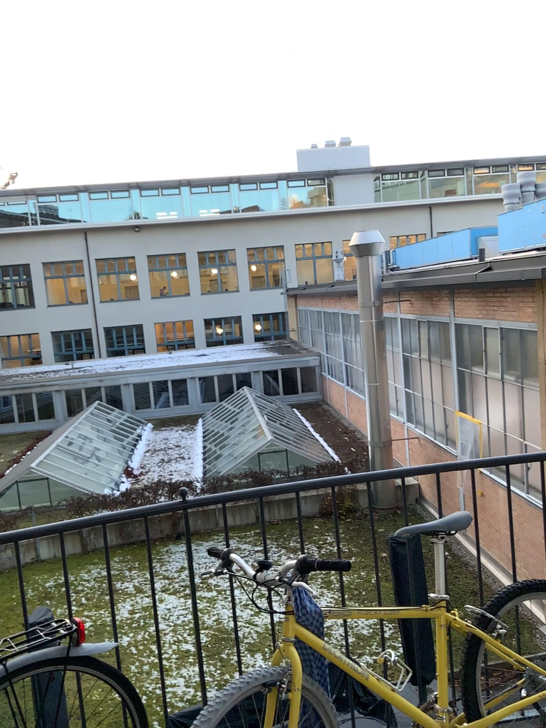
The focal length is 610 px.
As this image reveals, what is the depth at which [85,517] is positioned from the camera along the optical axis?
1870 millimetres

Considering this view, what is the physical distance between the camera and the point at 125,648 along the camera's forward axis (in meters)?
1.92

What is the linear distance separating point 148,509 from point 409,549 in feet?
2.84

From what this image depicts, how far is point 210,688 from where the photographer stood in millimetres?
1923

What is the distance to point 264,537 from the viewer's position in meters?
2.17

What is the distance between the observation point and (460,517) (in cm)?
206

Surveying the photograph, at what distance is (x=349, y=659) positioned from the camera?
2018mm

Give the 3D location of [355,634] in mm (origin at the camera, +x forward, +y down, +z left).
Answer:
(2098, 962, -290)

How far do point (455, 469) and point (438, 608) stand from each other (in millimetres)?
467

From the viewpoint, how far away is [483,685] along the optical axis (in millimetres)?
1933

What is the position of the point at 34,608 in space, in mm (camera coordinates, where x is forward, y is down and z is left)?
(1869, 778, 732)

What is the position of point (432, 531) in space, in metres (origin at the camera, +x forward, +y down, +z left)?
(2.02, 0.59, -0.53)

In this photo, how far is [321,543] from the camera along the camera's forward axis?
2.26m

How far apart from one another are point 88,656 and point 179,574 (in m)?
0.35

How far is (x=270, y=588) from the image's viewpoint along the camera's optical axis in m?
1.84
